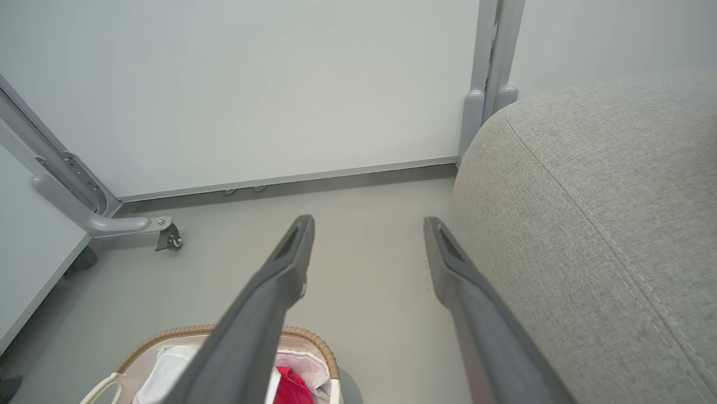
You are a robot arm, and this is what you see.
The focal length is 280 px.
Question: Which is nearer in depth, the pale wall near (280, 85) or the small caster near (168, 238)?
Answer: The pale wall

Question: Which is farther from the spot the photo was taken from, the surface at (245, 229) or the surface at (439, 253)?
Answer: The surface at (245, 229)

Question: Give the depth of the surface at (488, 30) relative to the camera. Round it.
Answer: 49 cm

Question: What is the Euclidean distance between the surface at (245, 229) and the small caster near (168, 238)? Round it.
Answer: 17 cm

